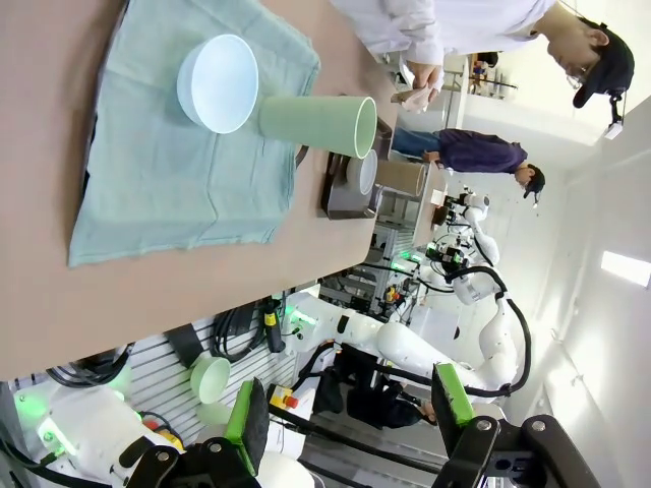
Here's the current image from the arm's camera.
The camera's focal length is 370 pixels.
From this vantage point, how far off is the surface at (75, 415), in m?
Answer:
0.44
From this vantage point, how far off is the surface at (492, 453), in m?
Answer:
0.08
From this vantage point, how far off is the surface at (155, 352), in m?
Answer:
0.71
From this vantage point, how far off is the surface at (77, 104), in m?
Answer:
0.28
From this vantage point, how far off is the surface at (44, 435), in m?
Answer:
0.40
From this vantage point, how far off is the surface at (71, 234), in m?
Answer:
0.33
